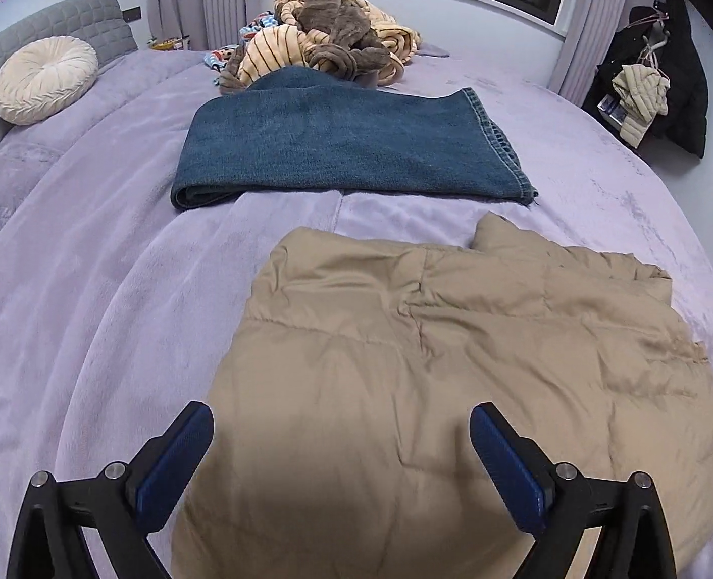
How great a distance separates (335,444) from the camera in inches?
5.46

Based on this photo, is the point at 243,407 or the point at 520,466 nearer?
the point at 520,466

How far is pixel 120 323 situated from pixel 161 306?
37 mm

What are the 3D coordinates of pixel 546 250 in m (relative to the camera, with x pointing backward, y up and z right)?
(-0.224, 0.036, 0.157)

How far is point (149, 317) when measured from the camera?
0.200 metres

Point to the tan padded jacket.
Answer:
[438, 374]

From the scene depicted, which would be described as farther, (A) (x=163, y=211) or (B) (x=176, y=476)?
(A) (x=163, y=211)

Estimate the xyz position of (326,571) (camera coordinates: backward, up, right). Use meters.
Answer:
(-0.099, -0.128, -0.012)

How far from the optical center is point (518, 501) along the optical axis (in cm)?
6.6

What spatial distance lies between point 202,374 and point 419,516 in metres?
0.159

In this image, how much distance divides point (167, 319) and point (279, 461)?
0.140m

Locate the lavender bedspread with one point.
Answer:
[60, 298]

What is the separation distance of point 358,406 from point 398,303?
0.070 m

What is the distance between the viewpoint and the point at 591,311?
0.191 metres

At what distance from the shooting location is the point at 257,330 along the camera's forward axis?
6.85 inches

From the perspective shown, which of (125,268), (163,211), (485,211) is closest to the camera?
(125,268)

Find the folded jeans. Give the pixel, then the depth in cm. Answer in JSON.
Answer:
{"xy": [338, 142], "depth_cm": 33.3}

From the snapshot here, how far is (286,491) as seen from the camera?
0.401 ft

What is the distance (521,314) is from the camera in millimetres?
195

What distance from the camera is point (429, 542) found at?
0.106 metres
